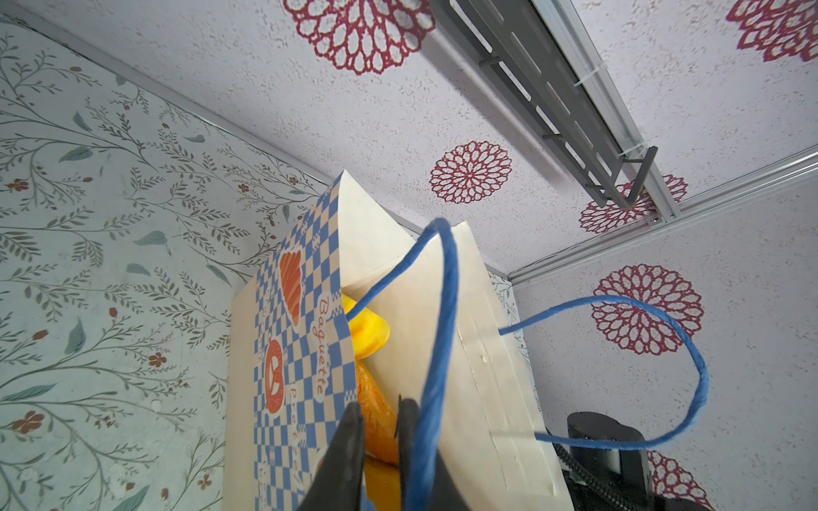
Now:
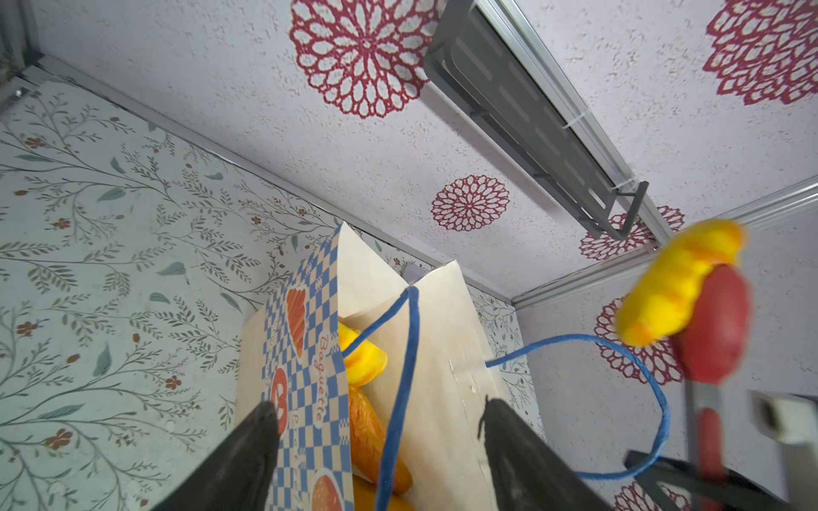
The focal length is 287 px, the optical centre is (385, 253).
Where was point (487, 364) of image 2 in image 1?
[501, 332]
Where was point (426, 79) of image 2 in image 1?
[428, 28]
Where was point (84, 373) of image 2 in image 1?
[54, 351]
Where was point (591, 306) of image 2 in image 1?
[588, 280]
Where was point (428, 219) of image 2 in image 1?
[426, 190]
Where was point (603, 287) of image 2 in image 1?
[601, 260]
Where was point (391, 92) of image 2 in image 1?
[390, 43]
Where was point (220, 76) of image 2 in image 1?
[196, 20]
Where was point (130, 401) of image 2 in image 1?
[109, 380]
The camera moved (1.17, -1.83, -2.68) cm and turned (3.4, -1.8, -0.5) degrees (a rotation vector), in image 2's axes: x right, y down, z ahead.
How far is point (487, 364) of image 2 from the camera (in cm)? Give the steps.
In image 1: (501, 332)
Lens distortion: small
Corrected for the turn = (501, 332) rotated by (-3.4, 1.8, 0.5) degrees = (513, 353)
Shift in x = 513 − 487 = 26 px
Pixels from centre = 513 − 385 = 128 px
Depth = (focal length × move right − pixels from centre × move ahead) ÷ shift = (287 × 1.17 − 128 × (-2.68)) ÷ 26 = (335.79 − (-343.04)) ÷ 26 = 678.83 ÷ 26 = 26.1 cm
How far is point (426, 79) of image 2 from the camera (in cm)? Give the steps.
In image 1: (428, 28)
Lens distortion: small, but non-square pixels can throw off triangulation
Depth ≈ 43.0 cm
